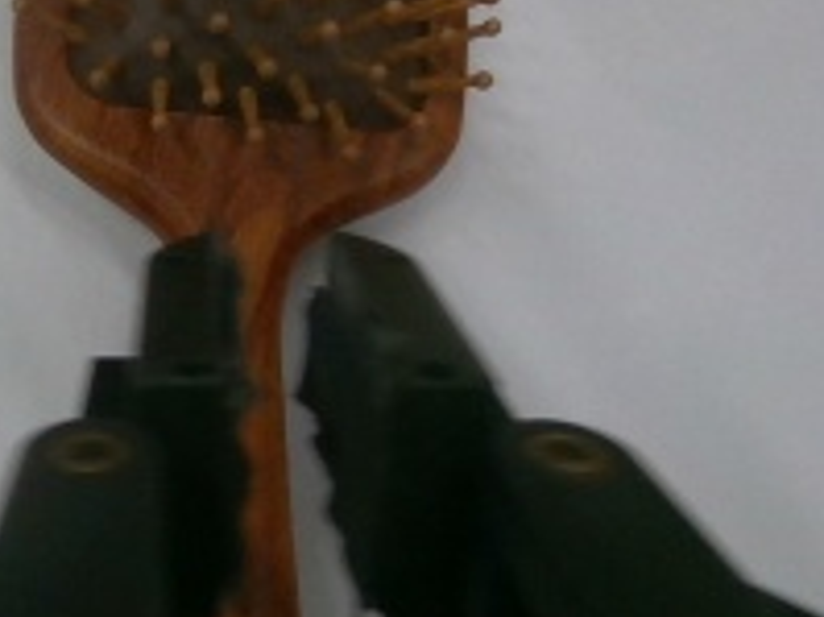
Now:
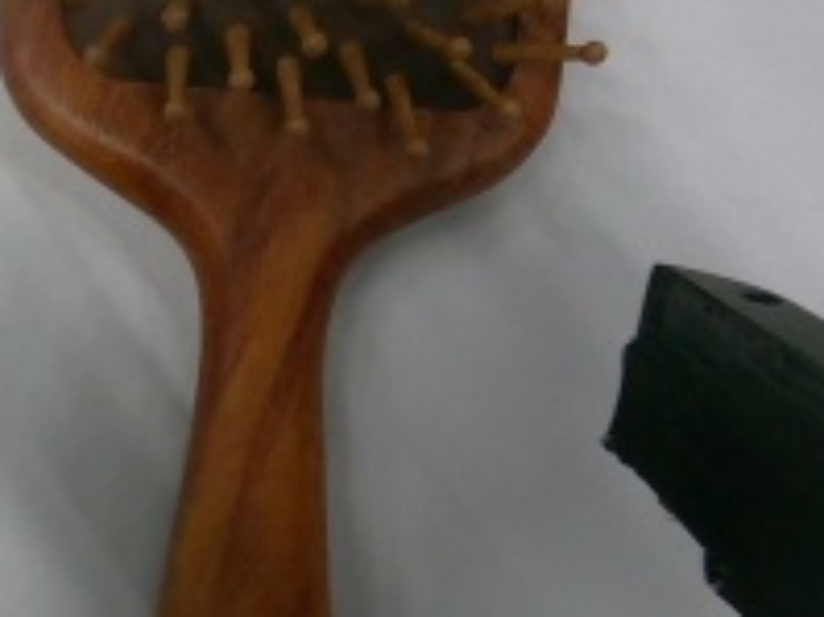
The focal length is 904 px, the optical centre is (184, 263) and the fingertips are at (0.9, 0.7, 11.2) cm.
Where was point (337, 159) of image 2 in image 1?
[288, 167]
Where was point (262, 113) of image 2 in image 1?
[227, 132]
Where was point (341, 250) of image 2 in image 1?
[293, 242]
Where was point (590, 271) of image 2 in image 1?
[502, 275]
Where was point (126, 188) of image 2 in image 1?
[117, 193]
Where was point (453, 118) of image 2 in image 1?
[379, 136]
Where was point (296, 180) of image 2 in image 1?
[255, 183]
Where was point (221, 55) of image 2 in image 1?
[194, 83]
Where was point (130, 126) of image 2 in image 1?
[121, 142]
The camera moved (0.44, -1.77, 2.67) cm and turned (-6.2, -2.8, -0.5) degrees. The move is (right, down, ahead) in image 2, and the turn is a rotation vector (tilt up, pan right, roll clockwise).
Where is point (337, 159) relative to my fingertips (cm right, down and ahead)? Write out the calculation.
Same point in image 1: (288, 167)
Lens distortion: small
With the camera's turn undone = (288, 167) rotated by (6.2, 2.8, 0.5) degrees = (337, 67)
Parallax in y = 67 - 159 = -92 px
Pixels from centre = 67 - 263 = -196 px
Depth = (focal length * move down - pixels from centre * move ahead) / parallax = (904 * (-1.77) - (-196) * 2.67) / (-92) = (-1600.08 - (-523.32)) / (-92) = -1076.76 / (-92) = 11.7 cm
Right of the camera = (x - centre x) * depth / focal length = (337 - 184) * 11.7 / 904 = 2.0 cm
Down from the camera = (y - centre y) * depth / focal length = (159 - 263) * 11.7 / 904 = -1.3 cm
From the fingertips = (right, down, depth) - fingertips = (2.0, -1.3, 11.7) - (0.9, 0.7, 11.2) = (1.1, -2.0, 0.5) cm
If I closed now, would that point be between the fingertips? maybe
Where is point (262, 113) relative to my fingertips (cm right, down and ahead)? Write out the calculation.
Same point in image 1: (227, 132)
Lens distortion: small
With the camera's turn undone = (227, 132) rotated by (6.2, 2.8, 0.5) degrees = (275, 30)
Parallax in y = 30 - 113 = -83 px
Pixels from centre = 30 - 263 = -233 px
Depth = (focal length * move down - pixels from centre * move ahead) / parallax = (904 * (-1.77) - (-233) * 2.67) / (-83) = (-1600.08 - (-622.11)) / (-83) = -977.97 / (-83) = 11.8 cm
Right of the camera = (x - centre x) * depth / focal length = (262 - 184) * 11.8 / 904 = 1.0 cm
Down from the camera = (y - centre y) * depth / focal length = (113 - 263) * 11.8 / 904 = -2.0 cm
From the fingertips = (right, down, depth) - fingertips = (1.0, -2.0, 11.8) - (0.9, 0.7, 11.2) = (0.1, -2.7, 0.6) cm
If I closed now, would that point be between the fingertips? no
